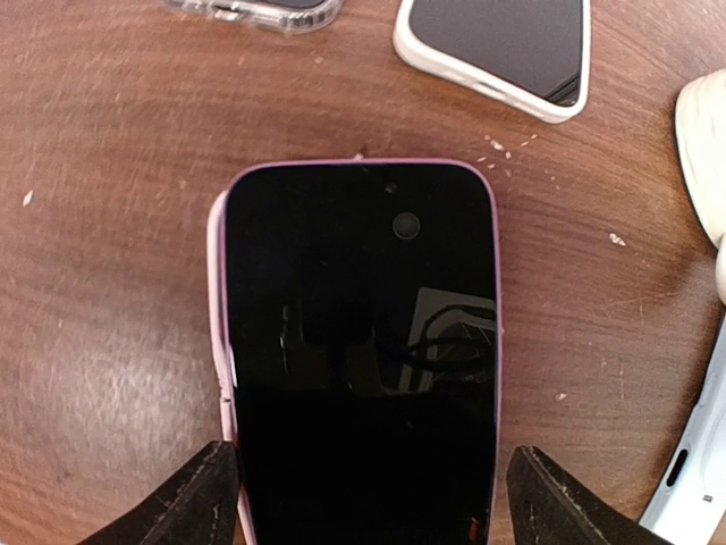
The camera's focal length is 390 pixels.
Now determine: pixel (256,172) or pixel (385,91), which is farther from the camera? -> pixel (385,91)
Work out how far pixel (182,74) is from the camera's viewpoint. Measure in centimeters. Round it. -> 11 centimetres
What is the direct line distance between pixel (132,15) and pixel (256,172)? Measure in centimeters. Round it. -> 10 centimetres
Quick one: depth of pixel (69,165)? Measure in centimeters. Round it. -> 10 centimetres
What's the straight distance from pixel (385,91) over to pixel (311,50)? Measure in centimeters. Round it. -> 3 centimetres
